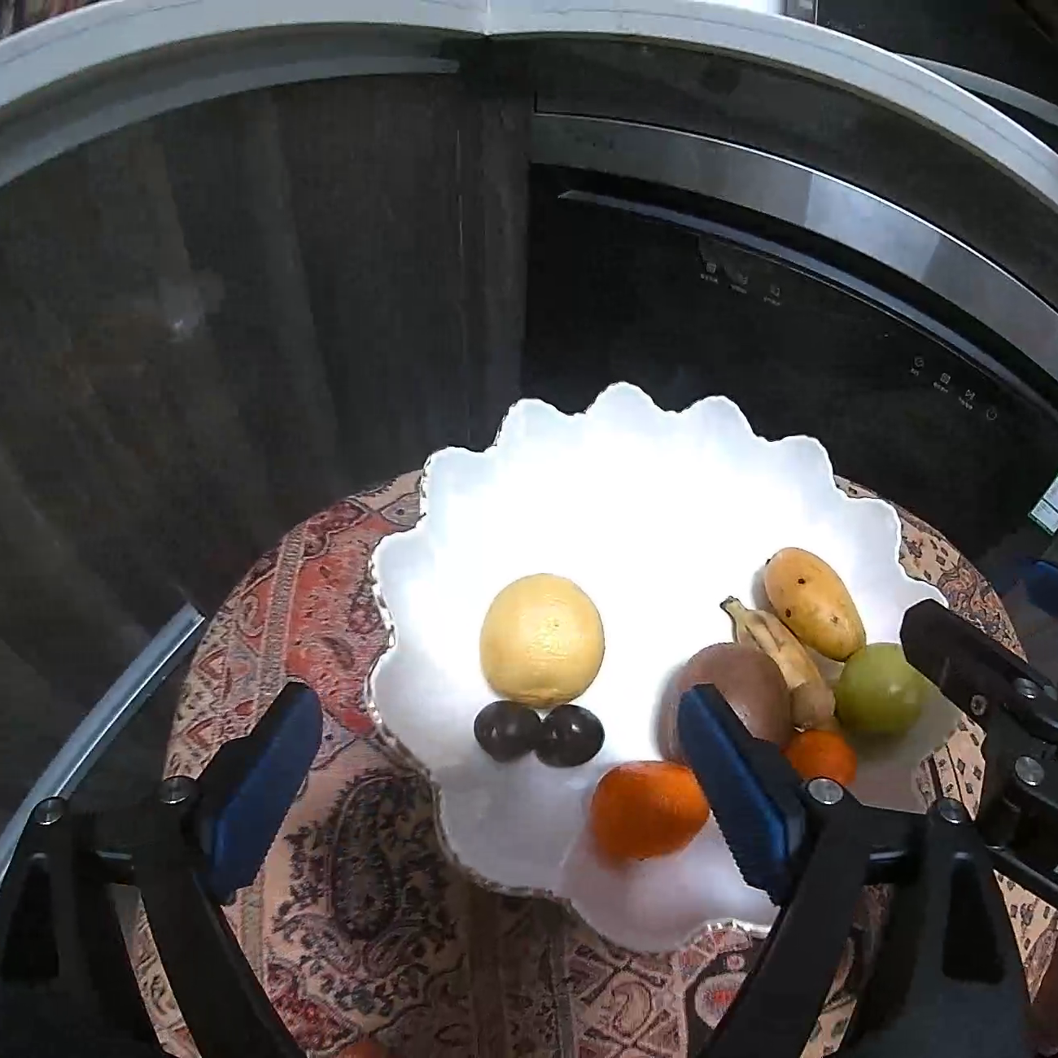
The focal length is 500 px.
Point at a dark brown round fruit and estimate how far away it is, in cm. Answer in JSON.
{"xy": [507, 729], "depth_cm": 19.8}
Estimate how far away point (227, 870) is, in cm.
6.0
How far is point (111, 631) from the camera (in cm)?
26.5
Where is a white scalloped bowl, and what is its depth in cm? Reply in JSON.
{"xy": [666, 512], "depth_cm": 28.2}
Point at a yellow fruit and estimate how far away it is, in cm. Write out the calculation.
Position in the image: (544, 637)
Opposite edges: (542, 574), (542, 706)
Apparent size = 706 - 574 = 132 px
Physical size ~ 5.6 cm
Distance from the camera = focal length * physical size / apparent size = 500 * 5.6 / 132 = 21.2 cm
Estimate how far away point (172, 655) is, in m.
0.319
